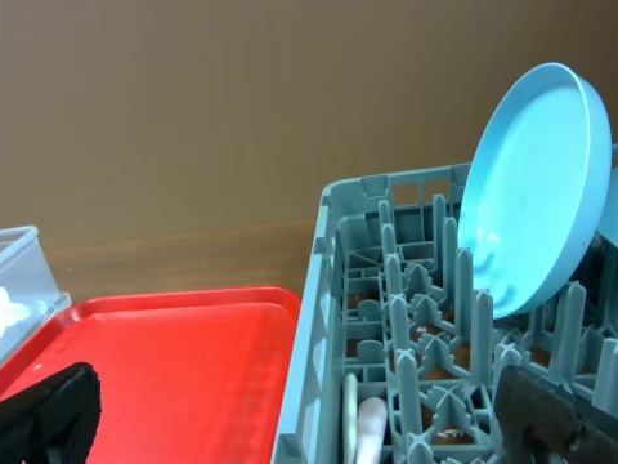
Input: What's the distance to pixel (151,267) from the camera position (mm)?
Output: 580 mm
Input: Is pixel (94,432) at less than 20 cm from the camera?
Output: yes
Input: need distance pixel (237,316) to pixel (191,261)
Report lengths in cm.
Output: 17.5 cm
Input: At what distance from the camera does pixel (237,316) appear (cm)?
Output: 43.7 cm
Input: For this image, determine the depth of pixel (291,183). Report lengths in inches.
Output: 24.2 in
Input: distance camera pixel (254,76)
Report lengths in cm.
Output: 55.5 cm
